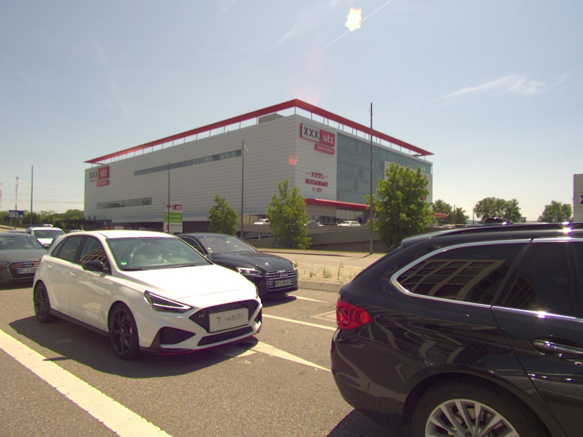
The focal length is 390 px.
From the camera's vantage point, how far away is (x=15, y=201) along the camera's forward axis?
236ft

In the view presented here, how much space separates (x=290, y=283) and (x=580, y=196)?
32.3 metres

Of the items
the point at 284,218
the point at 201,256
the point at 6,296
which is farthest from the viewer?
the point at 284,218

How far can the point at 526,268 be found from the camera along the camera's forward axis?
209 centimetres

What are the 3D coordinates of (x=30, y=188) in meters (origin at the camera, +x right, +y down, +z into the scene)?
(-40.63, -4.61, 59.44)

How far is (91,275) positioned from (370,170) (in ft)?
91.3

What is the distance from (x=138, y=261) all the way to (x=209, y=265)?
130 cm

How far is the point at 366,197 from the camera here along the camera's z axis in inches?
1437

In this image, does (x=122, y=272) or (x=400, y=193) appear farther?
(x=400, y=193)

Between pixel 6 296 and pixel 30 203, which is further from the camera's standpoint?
pixel 30 203

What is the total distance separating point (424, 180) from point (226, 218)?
1027 inches

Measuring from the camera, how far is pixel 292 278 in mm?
7895

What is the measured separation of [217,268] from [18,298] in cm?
567

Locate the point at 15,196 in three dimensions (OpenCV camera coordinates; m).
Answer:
(-51.59, -4.01, 71.14)

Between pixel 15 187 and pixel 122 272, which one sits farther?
pixel 15 187

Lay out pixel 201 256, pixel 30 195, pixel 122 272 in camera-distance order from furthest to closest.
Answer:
pixel 30 195 → pixel 201 256 → pixel 122 272

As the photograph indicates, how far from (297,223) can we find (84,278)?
124ft

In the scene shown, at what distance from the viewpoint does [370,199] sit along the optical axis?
30.9 m

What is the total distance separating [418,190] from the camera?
33.7 metres

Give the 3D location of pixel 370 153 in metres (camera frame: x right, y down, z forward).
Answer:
(6.13, -4.88, 30.85)

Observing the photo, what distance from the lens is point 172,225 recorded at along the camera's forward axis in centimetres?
5540

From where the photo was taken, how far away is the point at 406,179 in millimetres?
34816

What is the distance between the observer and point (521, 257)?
6.70 feet
